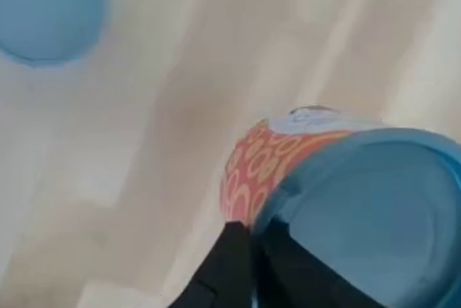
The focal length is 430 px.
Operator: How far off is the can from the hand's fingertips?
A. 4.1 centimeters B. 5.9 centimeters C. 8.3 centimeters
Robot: A. 4.1 centimeters
